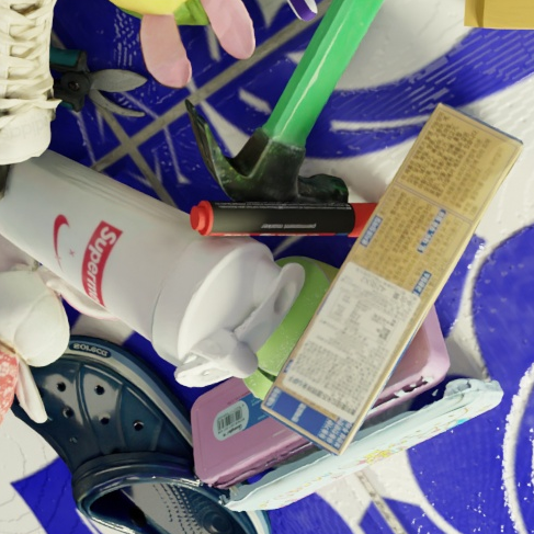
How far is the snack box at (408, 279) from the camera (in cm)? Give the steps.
Edge pixels: (481, 121), (301, 434)
Physical size ~ 21.3 cm
Size in the image = sqrt((481 - 301)**2 + (434 - 121)**2) = 361 px
Focal length ~ 1010 px
Distance = focal length * physical size / size in the image = 1010 * 21.3 / 361 = 59.6 cm
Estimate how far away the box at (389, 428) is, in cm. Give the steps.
Edge pixels: (196, 472), (449, 354)
Physical size ~ 19.7 cm
Size in the image = sqrt((449 - 196)**2 + (472 - 354)**2) = 279 px
Distance = focal length * physical size / size in the image = 1010 * 19.7 / 279 = 71.3 cm
